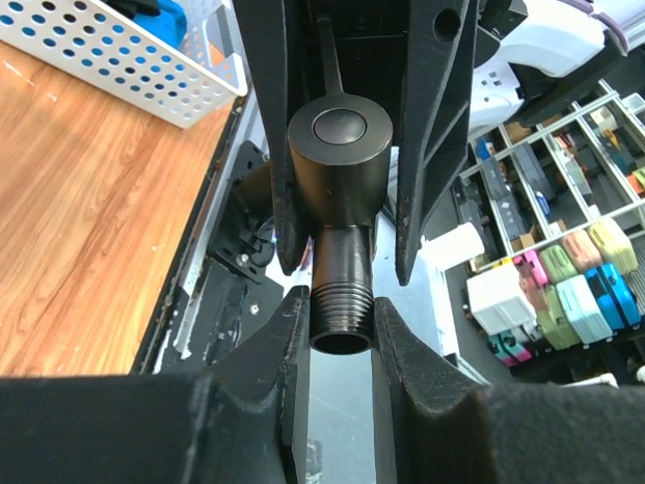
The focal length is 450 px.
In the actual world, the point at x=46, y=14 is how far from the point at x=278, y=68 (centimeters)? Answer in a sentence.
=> Measured in 3D, the distance from the point at x=46, y=14 to the point at x=278, y=68 is 30.2 cm.
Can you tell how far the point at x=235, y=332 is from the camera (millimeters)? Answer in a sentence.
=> Relative to the camera, the point at x=235, y=332 sits at a depth of 420 mm.
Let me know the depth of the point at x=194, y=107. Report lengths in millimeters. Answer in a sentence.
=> The point at x=194, y=107 sits 466 mm from the camera.
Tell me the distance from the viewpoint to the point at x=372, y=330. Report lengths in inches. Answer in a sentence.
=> The point at x=372, y=330 is at a depth of 4.8 in.
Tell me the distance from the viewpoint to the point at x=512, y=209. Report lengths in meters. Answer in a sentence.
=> The distance between the lens and the point at x=512, y=209 is 4.572 m.
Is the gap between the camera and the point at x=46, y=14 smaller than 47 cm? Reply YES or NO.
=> YES
